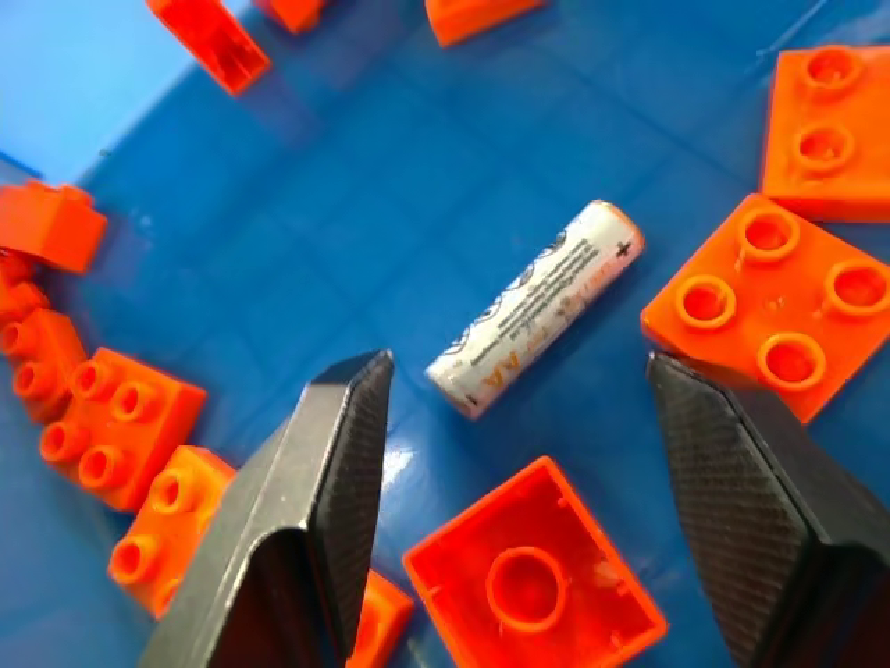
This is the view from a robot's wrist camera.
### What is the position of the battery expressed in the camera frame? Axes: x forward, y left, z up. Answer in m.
(0.114, -0.034, 0.019)

